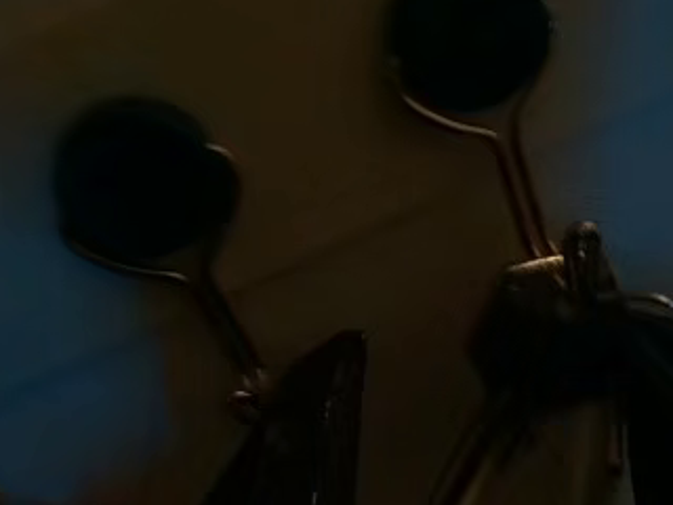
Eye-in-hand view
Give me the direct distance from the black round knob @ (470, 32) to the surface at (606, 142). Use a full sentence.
Measured in 3D, the distance from the black round knob @ (470, 32) to the surface at (606, 142) is 1.0 inches.
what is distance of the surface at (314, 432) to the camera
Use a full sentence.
The range from the camera to the surface at (314, 432) is 3.4 inches.
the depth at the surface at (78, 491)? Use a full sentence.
The depth of the surface at (78, 491) is 4.7 inches.
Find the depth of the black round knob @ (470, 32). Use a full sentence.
The depth at the black round knob @ (470, 32) is 3.8 inches.
